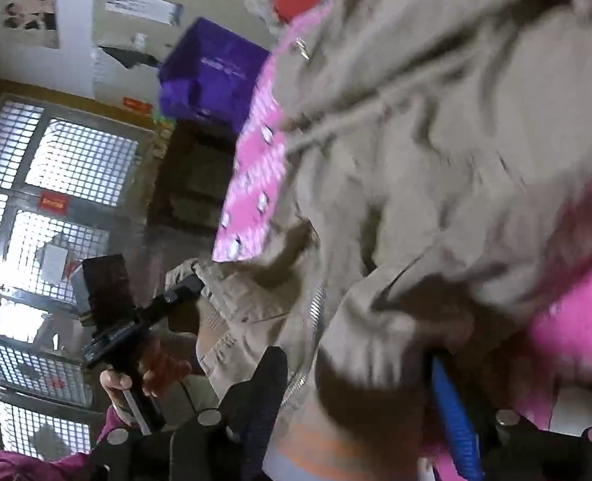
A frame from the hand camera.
(1) Where along the depth axis is the spot at (520, 126), counting from the camera (centimetres)? A rough figure will do.
Solution: 15
(2) Where along the depth axis is the spot at (81, 239), counting from the camera (centimetres)? A rough figure will do.
Solution: 220
(3) Where along the depth axis is the spot at (224, 64), counting from the camera (centimetres)? A rough figure will do.
Solution: 82
